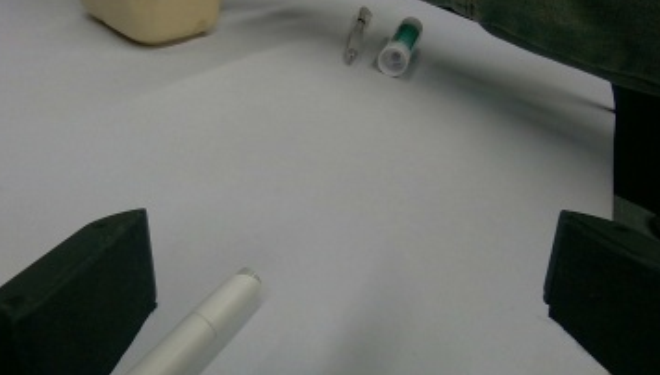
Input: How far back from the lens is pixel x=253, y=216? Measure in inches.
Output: about 7.6 in
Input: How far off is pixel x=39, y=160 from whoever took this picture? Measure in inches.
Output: about 7.2 in
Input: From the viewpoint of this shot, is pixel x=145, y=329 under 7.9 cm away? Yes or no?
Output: no
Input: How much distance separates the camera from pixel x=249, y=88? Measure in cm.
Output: about 28.0 cm
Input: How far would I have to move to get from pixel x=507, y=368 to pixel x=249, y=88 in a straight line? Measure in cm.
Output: about 22.4 cm
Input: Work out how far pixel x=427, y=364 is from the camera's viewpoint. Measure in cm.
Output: about 15.8 cm
